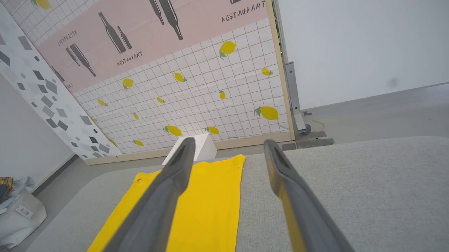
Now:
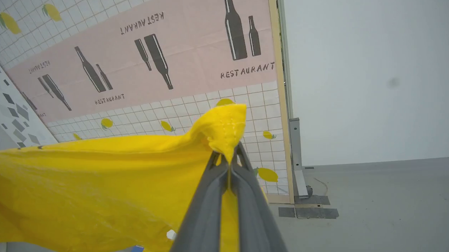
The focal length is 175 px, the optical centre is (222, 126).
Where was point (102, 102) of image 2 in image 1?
[123, 62]
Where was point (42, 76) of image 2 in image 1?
[70, 46]
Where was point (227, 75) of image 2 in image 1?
[227, 19]
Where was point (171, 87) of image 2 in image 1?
[181, 38]
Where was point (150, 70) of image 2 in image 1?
[163, 24]
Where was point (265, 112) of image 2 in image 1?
[261, 49]
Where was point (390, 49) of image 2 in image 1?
out of view
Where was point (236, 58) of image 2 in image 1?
[233, 1]
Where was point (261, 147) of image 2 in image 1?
[261, 85]
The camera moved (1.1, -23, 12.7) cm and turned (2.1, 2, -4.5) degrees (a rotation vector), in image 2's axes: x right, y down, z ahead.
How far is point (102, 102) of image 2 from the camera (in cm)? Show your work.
Match in image 1: (123, 62)
Lens distortion: small
Without the rotation = (123, 62) rotated by (-2.1, -2, 4.5) degrees = (121, 60)
Parallax in y = 60 − 102 = -42 px
Pixels from centre = 60 − 126 = -66 px
Depth = (focal length × move down − pixels from centre × move ahead) ÷ parallax = (175 × (-23) − (-66) × 12.7) ÷ (-42) = (-4025 − (-838.2)) ÷ (-42) = -3186.8 ÷ (-42) = 75.9 cm
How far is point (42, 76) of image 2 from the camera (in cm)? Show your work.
Match in image 1: (70, 46)
Lens distortion: too large to triangulate
Estimated depth ≈ 76.2 cm
